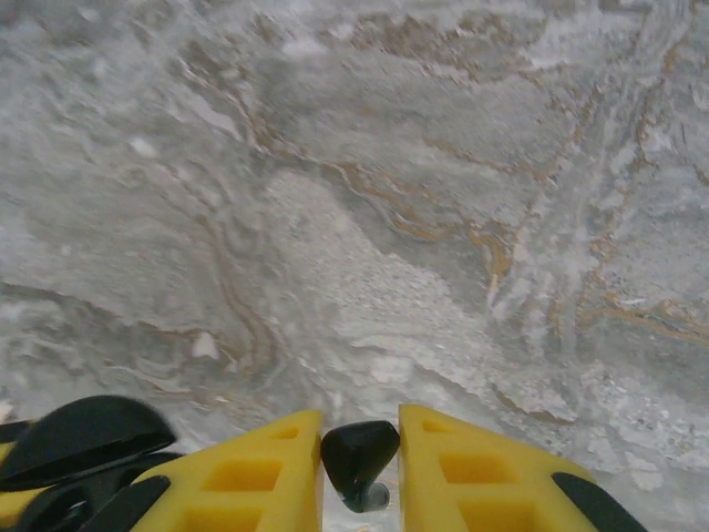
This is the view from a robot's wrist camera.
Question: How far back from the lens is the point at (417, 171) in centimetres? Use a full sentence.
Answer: From the lens, the point at (417, 171) is about 25.6 cm away.

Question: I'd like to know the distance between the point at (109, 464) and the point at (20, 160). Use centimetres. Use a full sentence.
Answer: The point at (109, 464) and the point at (20, 160) are 42.0 cm apart.

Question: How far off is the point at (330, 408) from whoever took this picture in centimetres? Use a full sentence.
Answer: The point at (330, 408) has a depth from the camera of 25.3 cm.

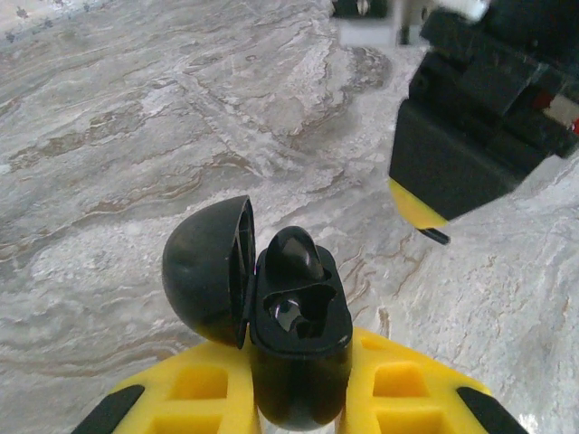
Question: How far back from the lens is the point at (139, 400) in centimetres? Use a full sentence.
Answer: From the lens, the point at (139, 400) is about 6.2 cm away.

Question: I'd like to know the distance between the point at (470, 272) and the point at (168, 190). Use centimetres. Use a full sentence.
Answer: The point at (470, 272) and the point at (168, 190) are 22.2 cm apart.

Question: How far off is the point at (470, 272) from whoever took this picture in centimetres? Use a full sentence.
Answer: The point at (470, 272) has a depth from the camera of 23.1 cm.

